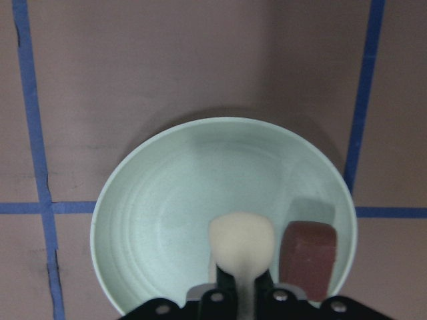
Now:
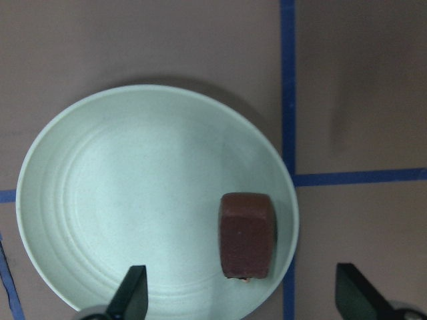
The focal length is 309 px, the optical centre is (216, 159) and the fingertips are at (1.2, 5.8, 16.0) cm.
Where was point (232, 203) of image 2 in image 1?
[302, 232]
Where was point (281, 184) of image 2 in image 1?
[345, 216]
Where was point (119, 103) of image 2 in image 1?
[205, 131]
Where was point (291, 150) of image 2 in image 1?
[351, 184]
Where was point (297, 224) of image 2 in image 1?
[354, 253]
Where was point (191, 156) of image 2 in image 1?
[259, 182]
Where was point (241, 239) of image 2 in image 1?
[309, 266]
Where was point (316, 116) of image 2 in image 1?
[378, 156]
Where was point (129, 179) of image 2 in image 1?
[197, 200]
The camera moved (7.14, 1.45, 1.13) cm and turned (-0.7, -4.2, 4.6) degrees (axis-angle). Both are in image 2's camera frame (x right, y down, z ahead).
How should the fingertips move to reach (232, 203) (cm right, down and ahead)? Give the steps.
Match in image 1: (302, 232)
Lens distortion: small
Corrected for the turn = (302, 232) rotated by (0.7, 4.2, -4.6) degrees = (332, 222)
Shift in x = 332 - 232 = 100 px
Pixels from centre = 332 - 216 = 116 px
Depth = (focal length * move right - pixels from centre * move ahead) / shift = (309 * 7.14 - 116 * 1.13) / 100 = (2206.26 - 131.08) / 100 = 2075.18 / 100 = 20.8 cm
Right of the camera = (x - centre x) * depth / focal length = (232 - 216) * 20.8 / 309 = 1.1 cm
Down from the camera = (y - centre y) * depth / focal length = (203 - 159) * 20.8 / 309 = 3.0 cm
From the fingertips = (right, down, depth) - fingertips = (1.1, 3.0, 20.8) - (1.2, 5.8, 16.0) = (-0.1, -2.8, 4.8) cm
Between the fingers? no
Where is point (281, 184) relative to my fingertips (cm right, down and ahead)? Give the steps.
Match in image 1: (345, 216)
Lens distortion: small
Corrected for the turn = (345, 216) rotated by (0.7, 4.2, -4.6) degrees = (376, 202)
Shift in x = 376 - 281 = 95 px
Pixels from centre = 376 - 216 = 160 px
Depth = (focal length * move right - pixels from centre * move ahead) / shift = (309 * 7.14 - 160 * 1.13) / 95 = (2206.26 - 180.8) / 95 = 2025.46 / 95 = 21.3 cm
Right of the camera = (x - centre x) * depth / focal length = (281 - 216) * 21.3 / 309 = 4.5 cm
Down from the camera = (y - centre y) * depth / focal length = (184 - 159) * 21.3 / 309 = 1.7 cm
From the fingertips = (right, down, depth) - fingertips = (4.5, 1.7, 21.3) - (1.2, 5.8, 16.0) = (3.3, -4.1, 5.3) cm
Between the fingers? no
